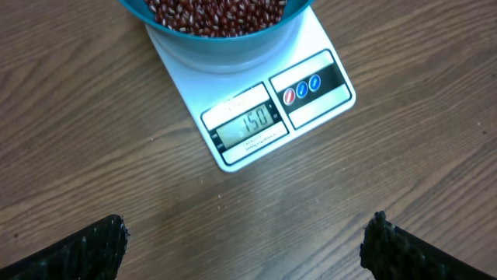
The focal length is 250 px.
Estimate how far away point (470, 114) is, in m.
0.269
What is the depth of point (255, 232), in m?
0.246
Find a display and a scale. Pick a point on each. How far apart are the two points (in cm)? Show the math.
Display: pixel (254, 120), depth: about 23.7 cm
Scale: pixel (261, 96), depth: about 23.7 cm
Gap across the image: about 2.4 cm
Depth gap = 23.7 - 23.7 = 0.0 cm
Distance = sqrt(gap across the image^2 + depth gap^2) = sqrt(2.4^2 + 0.0^2) = 2.4 cm
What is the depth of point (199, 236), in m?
0.243
